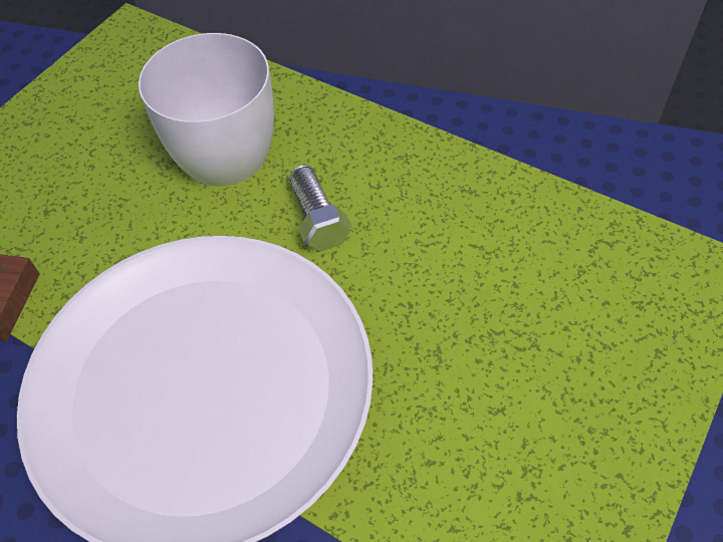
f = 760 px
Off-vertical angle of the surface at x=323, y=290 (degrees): 56 degrees
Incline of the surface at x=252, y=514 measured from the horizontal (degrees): 26 degrees
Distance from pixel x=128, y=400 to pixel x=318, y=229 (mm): 166 mm
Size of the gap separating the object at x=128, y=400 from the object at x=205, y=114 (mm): 52 mm
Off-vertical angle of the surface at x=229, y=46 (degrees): 1 degree
